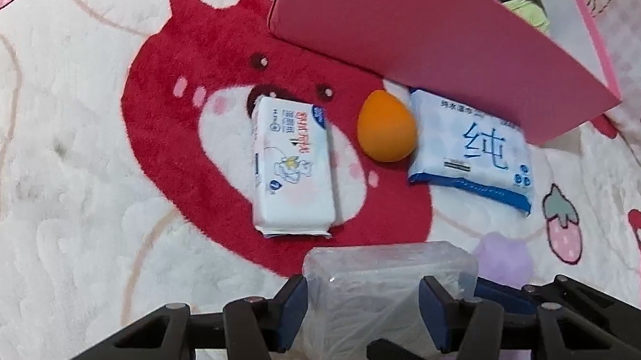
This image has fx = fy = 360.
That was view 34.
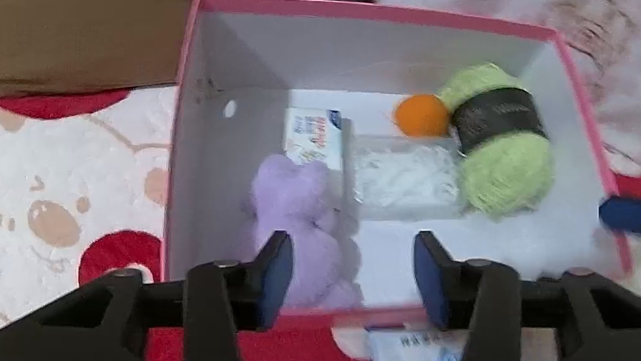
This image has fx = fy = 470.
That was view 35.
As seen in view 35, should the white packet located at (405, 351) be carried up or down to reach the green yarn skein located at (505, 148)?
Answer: up
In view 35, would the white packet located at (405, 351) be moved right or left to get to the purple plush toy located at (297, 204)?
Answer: left
